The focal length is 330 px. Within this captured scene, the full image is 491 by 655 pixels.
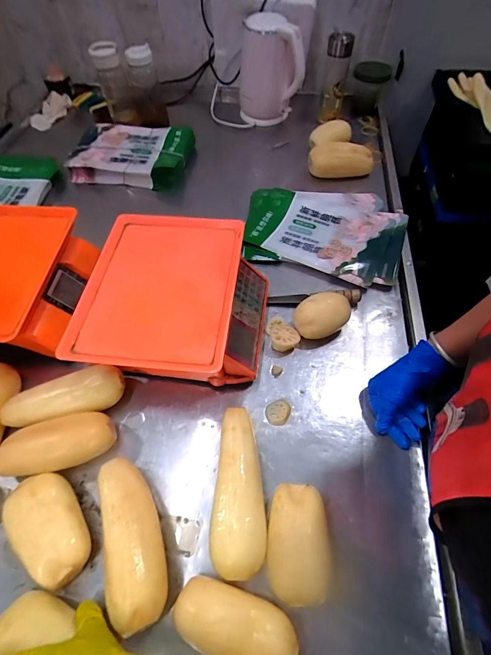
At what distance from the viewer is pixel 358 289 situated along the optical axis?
627mm

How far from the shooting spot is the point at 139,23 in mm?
872

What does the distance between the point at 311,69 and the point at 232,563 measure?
995mm

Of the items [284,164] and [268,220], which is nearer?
[268,220]

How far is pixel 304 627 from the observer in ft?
1.309

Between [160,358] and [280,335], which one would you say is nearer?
[160,358]

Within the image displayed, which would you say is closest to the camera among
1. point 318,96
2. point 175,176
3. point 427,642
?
point 427,642

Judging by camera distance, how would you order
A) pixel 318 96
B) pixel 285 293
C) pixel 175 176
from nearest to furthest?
pixel 285 293
pixel 175 176
pixel 318 96

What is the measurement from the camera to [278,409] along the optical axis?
0.535 m

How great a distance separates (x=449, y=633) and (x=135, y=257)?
65.7cm

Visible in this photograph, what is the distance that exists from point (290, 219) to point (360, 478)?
52.1 cm

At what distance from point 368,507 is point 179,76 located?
115.5 centimetres

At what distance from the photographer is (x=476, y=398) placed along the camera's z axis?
0.871 ft

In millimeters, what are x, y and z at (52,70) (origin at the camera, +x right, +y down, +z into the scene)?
(-521, -695, 887)

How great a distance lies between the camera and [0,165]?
2.510ft

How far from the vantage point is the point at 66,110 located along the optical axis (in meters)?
0.932

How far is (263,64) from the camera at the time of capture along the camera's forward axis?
75.4 centimetres

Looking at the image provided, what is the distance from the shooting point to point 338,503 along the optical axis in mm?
467

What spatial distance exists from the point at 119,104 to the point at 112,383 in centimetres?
74.6

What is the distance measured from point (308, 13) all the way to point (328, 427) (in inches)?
32.50

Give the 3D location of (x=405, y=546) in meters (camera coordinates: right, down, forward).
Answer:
(0.212, 0.290, 0.433)

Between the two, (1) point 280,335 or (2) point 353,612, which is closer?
(2) point 353,612

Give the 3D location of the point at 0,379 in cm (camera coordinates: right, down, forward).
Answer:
(-38.5, 8.2, 51.5)
